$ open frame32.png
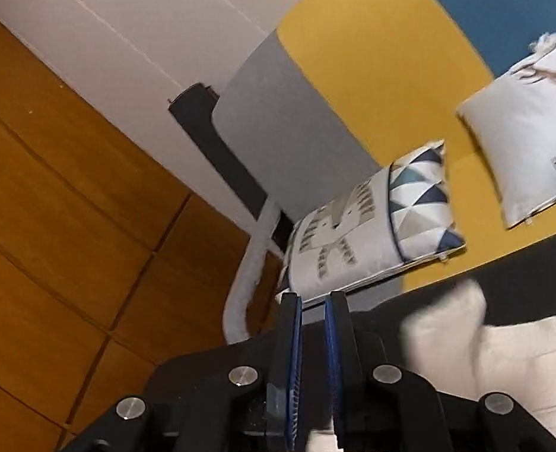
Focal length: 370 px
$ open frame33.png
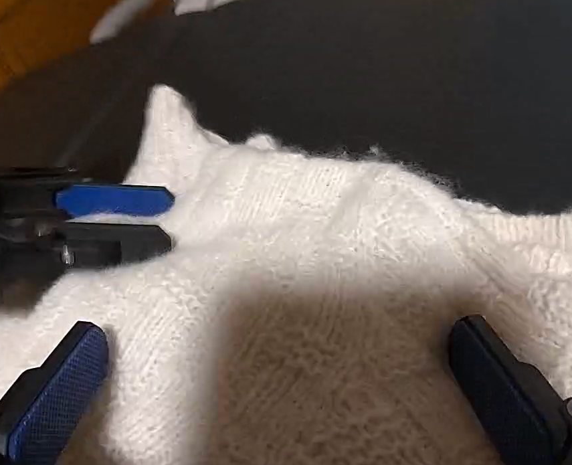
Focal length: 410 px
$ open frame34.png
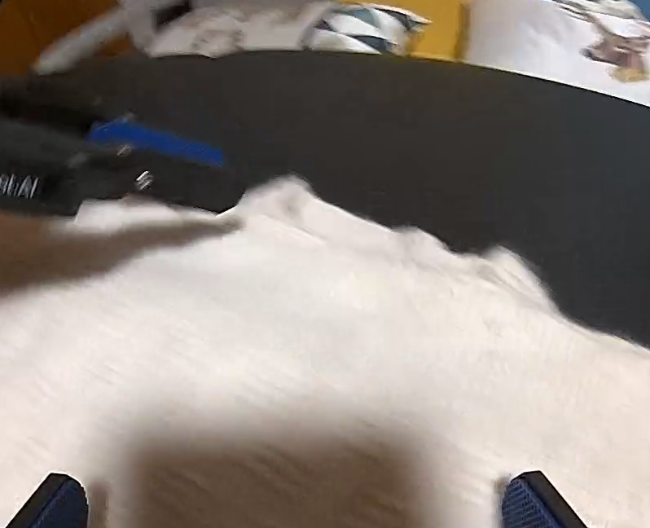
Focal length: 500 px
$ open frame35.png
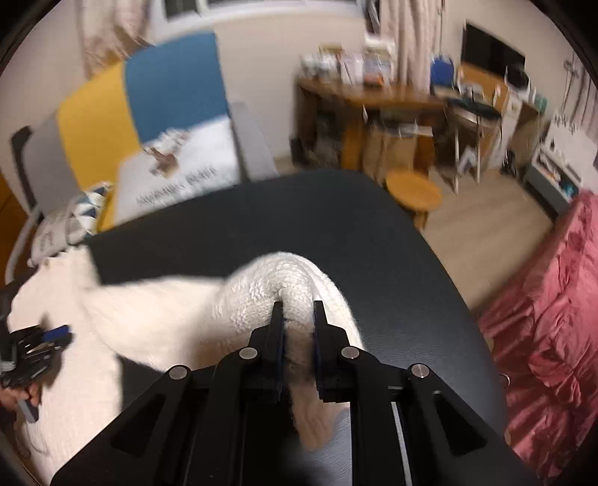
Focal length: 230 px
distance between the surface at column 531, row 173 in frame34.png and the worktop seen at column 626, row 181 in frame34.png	6 cm
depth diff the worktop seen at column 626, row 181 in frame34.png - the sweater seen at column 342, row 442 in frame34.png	14 cm
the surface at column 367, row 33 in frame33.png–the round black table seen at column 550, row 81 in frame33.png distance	14 cm
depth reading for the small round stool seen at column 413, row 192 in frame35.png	81 cm
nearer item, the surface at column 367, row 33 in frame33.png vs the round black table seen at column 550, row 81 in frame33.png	the round black table seen at column 550, row 81 in frame33.png
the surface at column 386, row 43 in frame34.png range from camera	77 cm
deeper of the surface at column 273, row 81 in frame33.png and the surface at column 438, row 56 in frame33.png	the surface at column 273, row 81 in frame33.png
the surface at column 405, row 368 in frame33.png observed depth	10 cm
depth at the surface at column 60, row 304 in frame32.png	106 cm
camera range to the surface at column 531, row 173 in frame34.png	27 cm
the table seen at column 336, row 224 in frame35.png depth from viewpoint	31 cm
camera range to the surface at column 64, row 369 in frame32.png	98 cm
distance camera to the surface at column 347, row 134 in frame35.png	79 cm
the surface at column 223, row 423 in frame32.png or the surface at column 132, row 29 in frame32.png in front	the surface at column 223, row 423 in frame32.png
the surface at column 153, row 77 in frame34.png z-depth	47 cm
